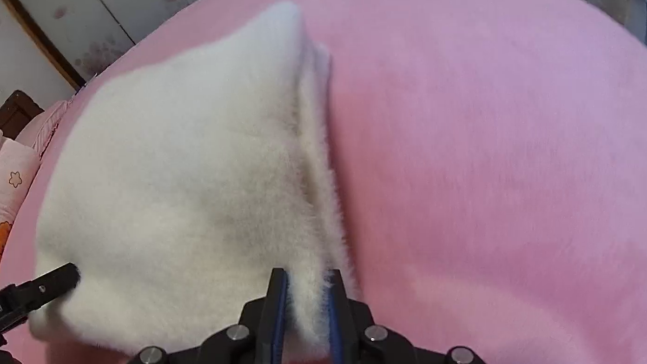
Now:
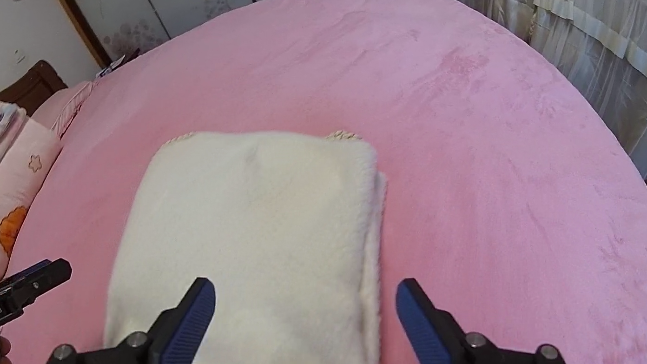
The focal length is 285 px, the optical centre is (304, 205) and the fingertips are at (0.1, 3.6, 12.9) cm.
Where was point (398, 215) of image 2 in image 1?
[347, 73]
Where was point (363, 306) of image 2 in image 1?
[304, 158]
